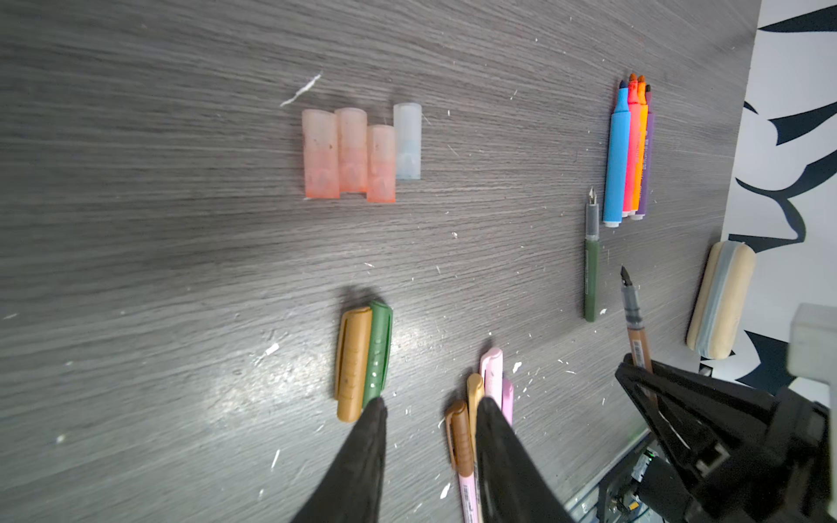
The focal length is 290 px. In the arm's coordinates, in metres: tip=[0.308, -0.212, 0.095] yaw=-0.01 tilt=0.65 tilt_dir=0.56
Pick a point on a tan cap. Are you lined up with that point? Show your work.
Tan cap: pixel (353, 362)
Where the gripper would land if lowered vertically: (354, 338)
Gap right in the image ≈ 0.000 m
Gap up in the image ≈ -0.012 m
Image right, in the arm's axes = (cos(yaw), sin(yaw)) = (cos(-0.01), sin(-0.01)) = (1.000, -0.010)
Image up, in the arm's axes = (-sin(yaw), cos(yaw)) = (0.010, 1.000)
Move = gap right × image right + gap up × image up = 0.000 × (1.000, -0.010) + (-0.012) × (0.010, 1.000) = (0.000, -0.012) m
Goal = tip + move = (0.308, -0.212) + (0.000, -0.012) = (0.308, -0.224) m
Length of the move = √(0.000² + (-0.012)²) = 0.012 m
Lined up (within 0.02 m)? 0.012 < 0.02, so yes
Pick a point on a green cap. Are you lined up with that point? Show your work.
Green cap: pixel (378, 353)
Where the gripper would land if lowered vertically: (354, 338)
Gap right in the image ≈ 0.014 m
Gap up in the image ≈ -0.013 m
Image right, in the arm's axes = (cos(yaw), sin(yaw)) = (cos(-0.01), sin(-0.01)) = (1.000, -0.010)
Image up, in the arm's axes = (-sin(yaw), cos(yaw)) = (0.010, 1.000)
Move = gap right × image right + gap up × image up = 0.014 × (1.000, -0.010) + (-0.013) × (0.010, 1.000) = (0.014, -0.013) m
Goal = tip + move = (0.308, -0.212) + (0.014, -0.013) = (0.322, -0.225) m
Length of the move = √(0.014² + (-0.013)²) = 0.019 m
Lined up (within 0.02 m)? 0.019 < 0.02, so yes
